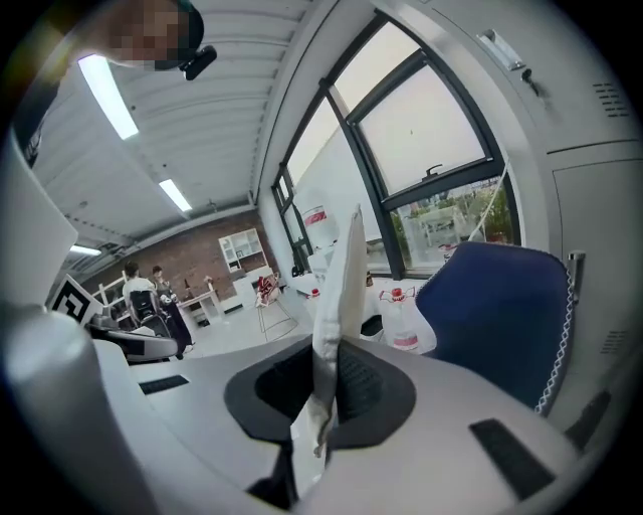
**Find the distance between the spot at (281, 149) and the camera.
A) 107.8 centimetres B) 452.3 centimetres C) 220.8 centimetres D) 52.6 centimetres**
C

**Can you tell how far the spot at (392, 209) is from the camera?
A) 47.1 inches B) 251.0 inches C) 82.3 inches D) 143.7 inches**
A

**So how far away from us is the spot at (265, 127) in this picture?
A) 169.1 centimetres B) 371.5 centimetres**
A

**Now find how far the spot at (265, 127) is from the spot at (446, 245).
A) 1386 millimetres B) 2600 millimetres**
B

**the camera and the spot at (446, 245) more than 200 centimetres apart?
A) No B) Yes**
A

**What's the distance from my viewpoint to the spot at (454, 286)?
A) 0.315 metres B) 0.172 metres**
A

